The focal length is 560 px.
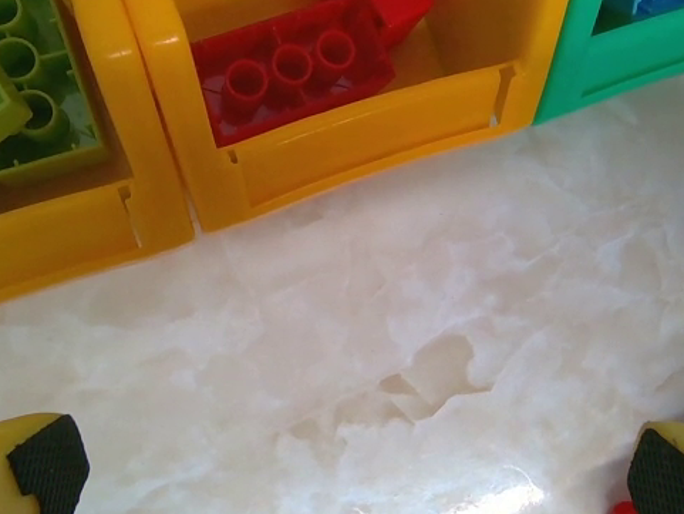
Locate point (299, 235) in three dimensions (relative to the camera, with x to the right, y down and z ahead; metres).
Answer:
(-0.015, -0.008, 0.205)

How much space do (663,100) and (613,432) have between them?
14.9 cm

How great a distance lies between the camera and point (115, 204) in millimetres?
146

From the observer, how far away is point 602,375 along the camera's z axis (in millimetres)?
234

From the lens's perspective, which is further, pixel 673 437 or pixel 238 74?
pixel 238 74

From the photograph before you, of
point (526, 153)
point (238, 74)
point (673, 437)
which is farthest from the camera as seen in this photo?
point (526, 153)

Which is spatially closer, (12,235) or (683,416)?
(12,235)

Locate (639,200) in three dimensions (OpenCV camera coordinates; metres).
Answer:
(0.131, -0.025, 0.243)

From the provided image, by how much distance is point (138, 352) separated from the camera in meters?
0.189

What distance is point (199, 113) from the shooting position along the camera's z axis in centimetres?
13.6

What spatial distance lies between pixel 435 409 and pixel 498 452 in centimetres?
3.2

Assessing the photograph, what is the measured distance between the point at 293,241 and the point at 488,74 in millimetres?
87

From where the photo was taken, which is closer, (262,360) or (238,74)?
(238,74)

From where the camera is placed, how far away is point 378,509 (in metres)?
0.208

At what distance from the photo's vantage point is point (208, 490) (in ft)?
0.633

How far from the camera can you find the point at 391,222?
214mm

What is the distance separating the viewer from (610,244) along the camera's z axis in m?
0.239

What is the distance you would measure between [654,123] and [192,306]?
21.5 centimetres

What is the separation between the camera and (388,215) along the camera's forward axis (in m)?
0.214

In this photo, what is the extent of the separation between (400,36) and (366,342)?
0.367ft

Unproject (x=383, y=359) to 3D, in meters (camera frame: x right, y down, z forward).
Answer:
(0.015, 0.038, 0.211)

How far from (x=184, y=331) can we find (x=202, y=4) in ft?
0.377

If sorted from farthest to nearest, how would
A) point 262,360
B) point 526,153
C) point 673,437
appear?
point 526,153, point 262,360, point 673,437
